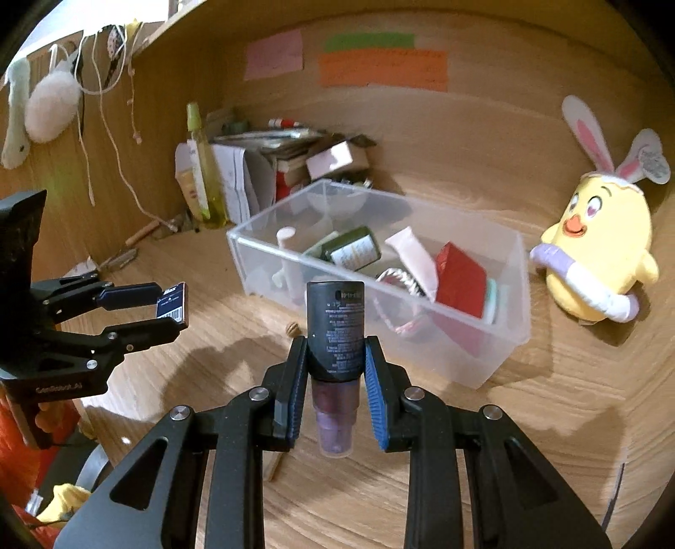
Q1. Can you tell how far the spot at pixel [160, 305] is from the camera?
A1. That's 17.3 centimeters.

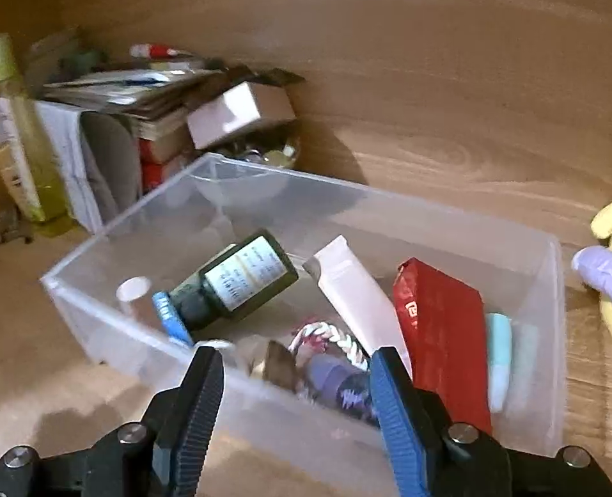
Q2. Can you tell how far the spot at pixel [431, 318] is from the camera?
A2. That's 20.5 centimeters.

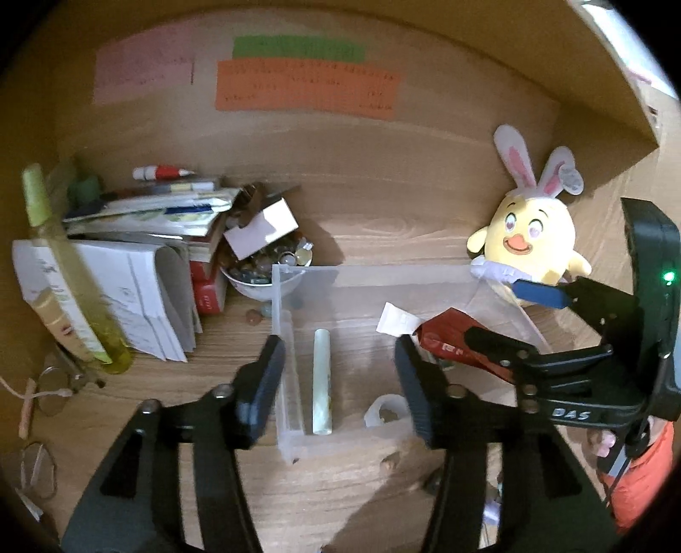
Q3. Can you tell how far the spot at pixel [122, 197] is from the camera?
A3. That's 24.1 centimeters.

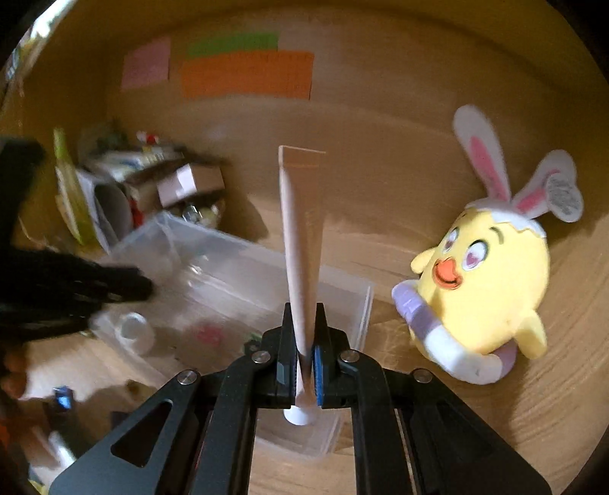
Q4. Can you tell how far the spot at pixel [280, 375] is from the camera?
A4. That's 7.2 centimeters.

